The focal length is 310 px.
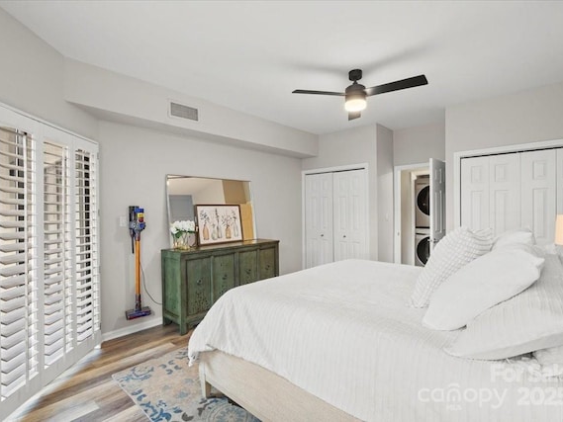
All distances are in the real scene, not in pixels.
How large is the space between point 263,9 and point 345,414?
7.54 ft

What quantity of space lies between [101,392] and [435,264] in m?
2.38

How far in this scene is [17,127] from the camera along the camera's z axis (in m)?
1.90

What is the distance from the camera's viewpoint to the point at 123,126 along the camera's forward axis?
322 centimetres

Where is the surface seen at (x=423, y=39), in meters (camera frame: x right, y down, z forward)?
(1.07, -1.29, 2.31)

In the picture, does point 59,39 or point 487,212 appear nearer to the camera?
point 59,39

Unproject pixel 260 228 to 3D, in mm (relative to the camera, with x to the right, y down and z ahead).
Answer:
(-322, 273, 4678)

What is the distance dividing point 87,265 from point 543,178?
4.67 metres

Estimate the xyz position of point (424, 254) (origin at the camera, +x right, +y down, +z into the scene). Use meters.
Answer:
(2.37, 0.72, 5.11)

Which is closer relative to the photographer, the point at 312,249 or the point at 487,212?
the point at 487,212

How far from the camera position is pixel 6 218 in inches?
73.1

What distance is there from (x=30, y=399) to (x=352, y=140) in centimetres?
460

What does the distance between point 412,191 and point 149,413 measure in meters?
4.79

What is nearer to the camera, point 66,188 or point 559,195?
point 66,188

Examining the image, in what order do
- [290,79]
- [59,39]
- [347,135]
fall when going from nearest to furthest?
[59,39] < [290,79] < [347,135]

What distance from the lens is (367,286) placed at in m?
2.10

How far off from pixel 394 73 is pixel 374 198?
2114mm

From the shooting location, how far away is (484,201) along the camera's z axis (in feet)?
12.0

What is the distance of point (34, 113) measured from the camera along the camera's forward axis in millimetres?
2117

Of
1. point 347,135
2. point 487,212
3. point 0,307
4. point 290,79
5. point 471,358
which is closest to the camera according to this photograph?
point 471,358

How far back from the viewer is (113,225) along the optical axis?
3.13 m

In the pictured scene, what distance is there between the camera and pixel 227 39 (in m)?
2.28

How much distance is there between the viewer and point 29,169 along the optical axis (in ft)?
6.63
